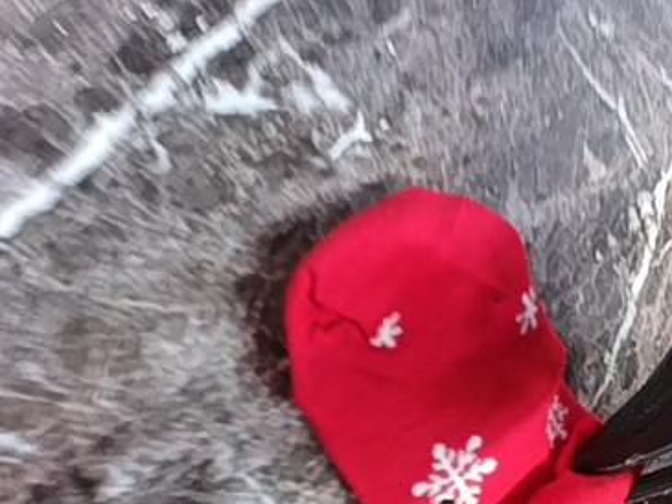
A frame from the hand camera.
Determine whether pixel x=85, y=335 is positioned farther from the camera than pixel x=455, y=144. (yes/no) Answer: No
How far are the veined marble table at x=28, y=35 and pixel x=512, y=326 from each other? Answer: About 151 mm.
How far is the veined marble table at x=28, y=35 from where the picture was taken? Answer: Somewhere near 139 mm.
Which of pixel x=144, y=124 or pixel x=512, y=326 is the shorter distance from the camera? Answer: It's pixel x=144, y=124.
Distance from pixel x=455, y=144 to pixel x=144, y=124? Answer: Straight line: 98 mm.
